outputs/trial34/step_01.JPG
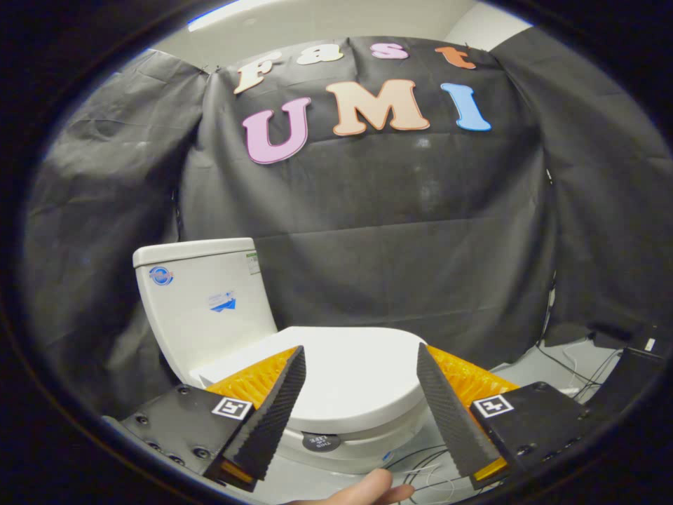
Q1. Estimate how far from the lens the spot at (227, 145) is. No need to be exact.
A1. Roughly 82 centimeters

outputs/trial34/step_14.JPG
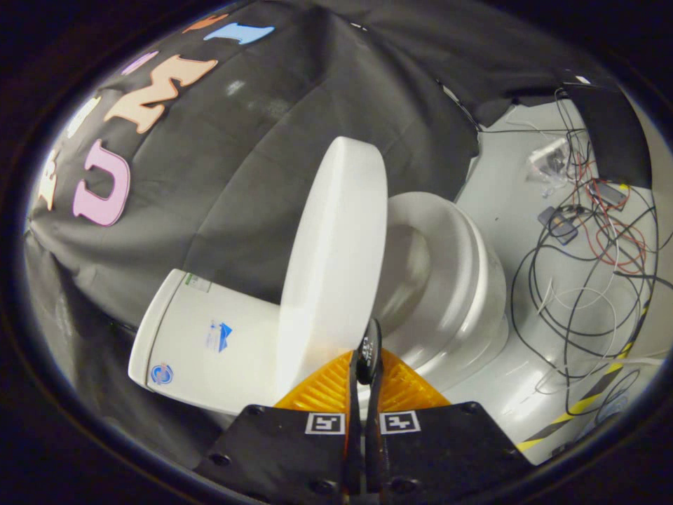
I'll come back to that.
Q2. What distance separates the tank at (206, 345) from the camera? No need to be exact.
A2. Roughly 35 centimeters

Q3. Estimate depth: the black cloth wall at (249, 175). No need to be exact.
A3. Roughly 60 centimeters

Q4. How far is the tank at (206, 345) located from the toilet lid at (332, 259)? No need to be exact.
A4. Roughly 39 centimeters

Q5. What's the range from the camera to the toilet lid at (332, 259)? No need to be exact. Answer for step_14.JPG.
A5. Roughly 12 centimeters

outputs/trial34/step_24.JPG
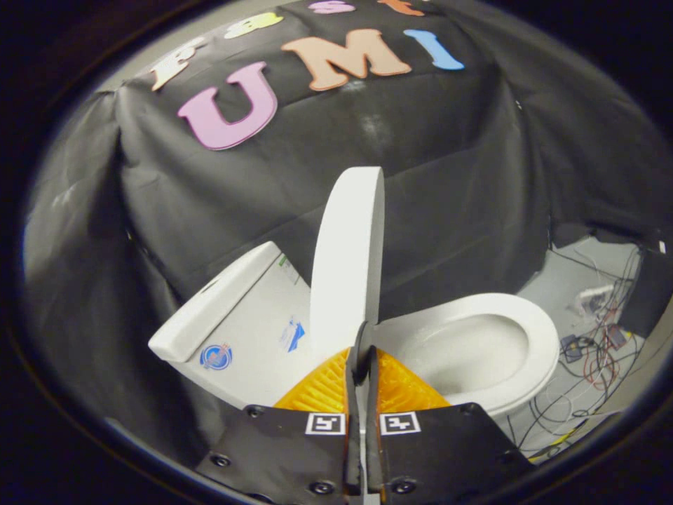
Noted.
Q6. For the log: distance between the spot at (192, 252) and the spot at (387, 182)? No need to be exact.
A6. Roughly 65 centimeters

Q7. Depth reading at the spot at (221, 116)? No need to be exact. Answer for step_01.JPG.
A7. Roughly 82 centimeters

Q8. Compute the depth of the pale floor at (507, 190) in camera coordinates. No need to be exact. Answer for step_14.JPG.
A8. Roughly 58 centimeters

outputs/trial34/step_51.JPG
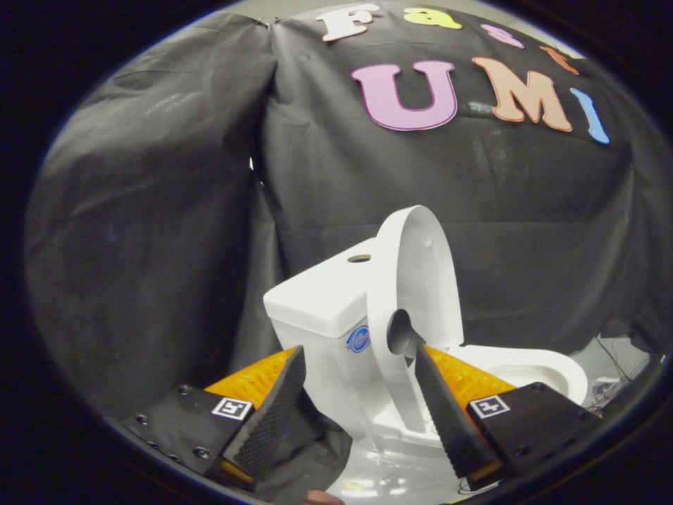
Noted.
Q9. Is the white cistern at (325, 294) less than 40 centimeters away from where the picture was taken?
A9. Yes

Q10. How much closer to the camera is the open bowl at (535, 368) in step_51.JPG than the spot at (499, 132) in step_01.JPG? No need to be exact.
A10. 34 centimeters

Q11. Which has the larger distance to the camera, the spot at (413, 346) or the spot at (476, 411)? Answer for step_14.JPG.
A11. The spot at (413, 346)

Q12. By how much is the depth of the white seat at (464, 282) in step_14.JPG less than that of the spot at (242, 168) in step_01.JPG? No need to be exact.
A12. 62 centimeters

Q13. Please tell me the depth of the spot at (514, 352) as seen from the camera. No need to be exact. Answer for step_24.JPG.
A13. Roughly 29 centimeters

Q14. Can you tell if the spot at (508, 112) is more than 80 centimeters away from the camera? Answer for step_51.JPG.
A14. No

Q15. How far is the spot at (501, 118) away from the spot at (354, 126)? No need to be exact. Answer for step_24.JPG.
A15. Roughly 63 centimeters

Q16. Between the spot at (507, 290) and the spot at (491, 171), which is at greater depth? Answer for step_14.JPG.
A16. The spot at (491, 171)

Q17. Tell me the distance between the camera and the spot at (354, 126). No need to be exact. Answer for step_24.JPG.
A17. Roughly 57 centimeters

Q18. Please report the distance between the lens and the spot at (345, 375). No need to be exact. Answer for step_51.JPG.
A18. Roughly 26 centimeters

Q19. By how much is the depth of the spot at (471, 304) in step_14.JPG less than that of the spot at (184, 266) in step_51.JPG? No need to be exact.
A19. 21 centimeters

